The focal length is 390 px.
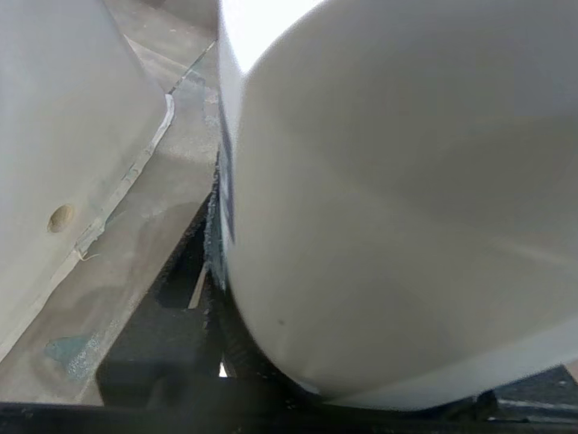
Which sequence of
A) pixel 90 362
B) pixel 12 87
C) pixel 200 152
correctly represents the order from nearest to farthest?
pixel 12 87 < pixel 90 362 < pixel 200 152

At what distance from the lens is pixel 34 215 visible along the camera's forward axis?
20.8cm

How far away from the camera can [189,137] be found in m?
0.31

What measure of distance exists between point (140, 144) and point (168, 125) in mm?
39

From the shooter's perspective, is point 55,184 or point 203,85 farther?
point 203,85

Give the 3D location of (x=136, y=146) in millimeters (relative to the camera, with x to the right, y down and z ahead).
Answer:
(-109, -51, 277)

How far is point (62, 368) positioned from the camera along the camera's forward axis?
0.740 ft

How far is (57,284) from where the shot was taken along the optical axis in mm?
245

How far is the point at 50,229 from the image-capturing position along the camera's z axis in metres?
0.22

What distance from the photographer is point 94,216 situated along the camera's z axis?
0.844ft

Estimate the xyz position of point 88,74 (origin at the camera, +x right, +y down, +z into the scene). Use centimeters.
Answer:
(-10.9, -7.8, 20.9)

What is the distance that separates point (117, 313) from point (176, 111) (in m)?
0.17

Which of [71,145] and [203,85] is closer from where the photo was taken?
[71,145]

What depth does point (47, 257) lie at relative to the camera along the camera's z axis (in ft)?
0.75

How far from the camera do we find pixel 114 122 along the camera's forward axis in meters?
0.24

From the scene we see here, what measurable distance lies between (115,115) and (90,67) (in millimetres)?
38

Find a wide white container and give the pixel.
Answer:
(410, 211)

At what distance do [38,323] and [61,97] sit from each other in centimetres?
13.6
